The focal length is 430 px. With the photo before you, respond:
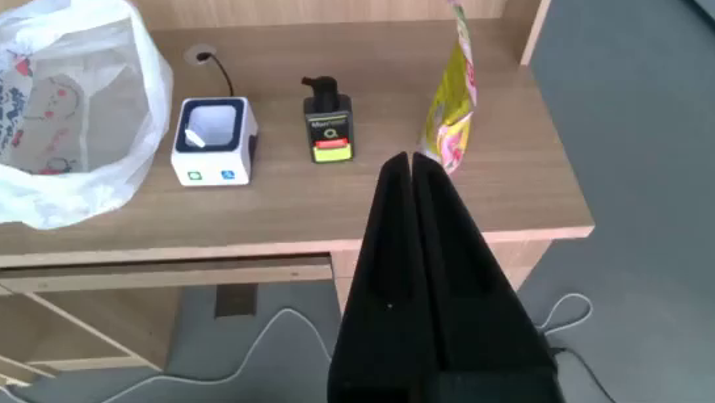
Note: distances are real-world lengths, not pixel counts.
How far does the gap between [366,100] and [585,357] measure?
1.066 meters

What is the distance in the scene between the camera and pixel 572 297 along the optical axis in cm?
134.4

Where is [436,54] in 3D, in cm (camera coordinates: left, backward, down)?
(-14.2, -75.9, -26.4)

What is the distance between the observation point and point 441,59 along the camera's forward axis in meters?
0.751

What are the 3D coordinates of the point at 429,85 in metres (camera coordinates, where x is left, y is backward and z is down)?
(-0.123, -0.720, -0.196)

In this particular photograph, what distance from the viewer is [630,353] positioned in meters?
1.252

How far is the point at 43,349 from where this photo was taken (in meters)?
1.001

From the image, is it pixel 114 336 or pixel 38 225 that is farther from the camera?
pixel 114 336

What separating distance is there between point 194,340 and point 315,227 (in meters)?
0.736

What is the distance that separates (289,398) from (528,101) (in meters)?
0.883

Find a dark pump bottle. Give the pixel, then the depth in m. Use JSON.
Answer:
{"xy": [327, 127], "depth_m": 0.569}

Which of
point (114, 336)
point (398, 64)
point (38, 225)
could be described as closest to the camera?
point (38, 225)

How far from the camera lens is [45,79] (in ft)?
2.116

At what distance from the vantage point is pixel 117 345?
3.351 ft

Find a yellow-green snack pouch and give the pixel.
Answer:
[453,85]

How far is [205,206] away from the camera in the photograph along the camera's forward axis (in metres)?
0.590

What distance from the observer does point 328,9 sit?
2.500 ft

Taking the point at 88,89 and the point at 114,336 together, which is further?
the point at 114,336

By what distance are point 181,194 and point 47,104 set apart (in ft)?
0.878

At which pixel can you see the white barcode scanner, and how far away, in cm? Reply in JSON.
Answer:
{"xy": [213, 142], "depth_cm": 58.7}
